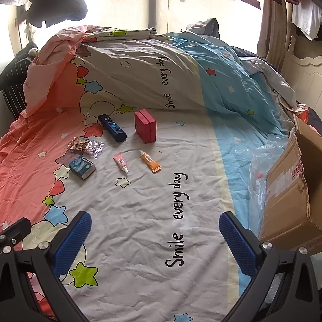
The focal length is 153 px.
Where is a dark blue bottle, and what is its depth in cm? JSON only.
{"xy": [112, 128], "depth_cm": 41.6}
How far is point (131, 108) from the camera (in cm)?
53.9
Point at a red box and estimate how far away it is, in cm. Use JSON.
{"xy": [145, 126], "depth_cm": 37.6}
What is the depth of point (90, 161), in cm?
38.0
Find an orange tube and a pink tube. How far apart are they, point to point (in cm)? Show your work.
Orange tube: at (150, 161), depth ≈ 37.0 cm
Pink tube: at (121, 163), depth ≈ 36.7 cm
Difference in the image plane ≈ 7.3 cm
Depth difference = 37.0 - 36.7 = 0.3 cm
Total distance = √(difference in the image plane² + depth difference²) = √(7.3² + 0.3²) = 7.3 cm
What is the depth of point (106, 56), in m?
0.40
